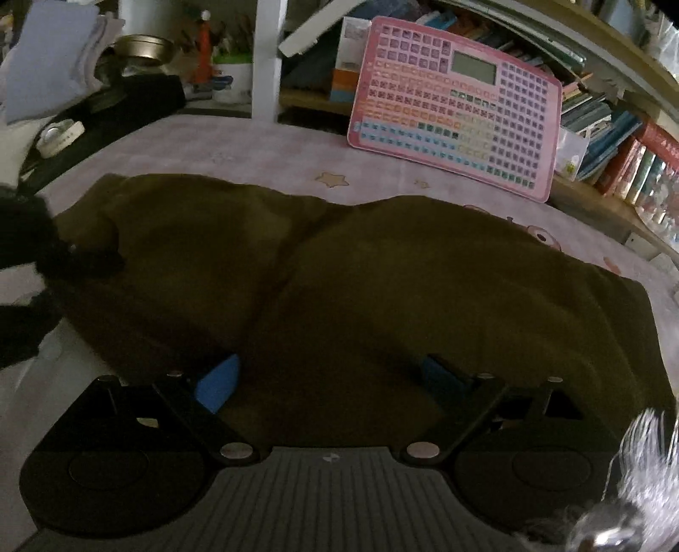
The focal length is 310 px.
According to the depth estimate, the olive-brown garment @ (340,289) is 18.0 centimetres from the camera.
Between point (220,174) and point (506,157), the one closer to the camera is point (220,174).
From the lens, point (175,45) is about 47.1 centimetres away.
